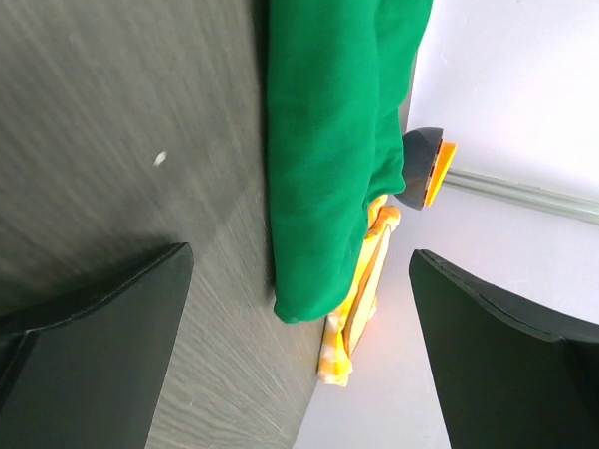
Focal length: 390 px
Prompt: I need to line up with the green cloth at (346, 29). How far sideways? Measure in millimeters.
Response: The sideways correction needed to align the end effector with the green cloth is 18 millimeters to the right.

Prompt: Please report the distance between the lens and the green cloth. Measure in millimeters.
Response: Relative to the camera, the green cloth sits at a depth of 146 millimeters.

